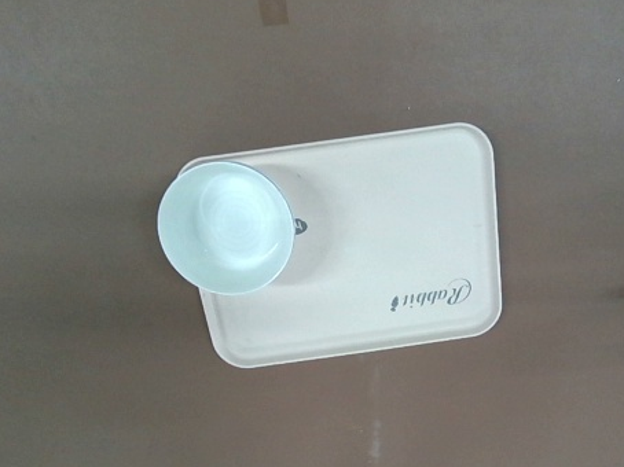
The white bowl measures 5 inches across.
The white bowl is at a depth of 20 inches.
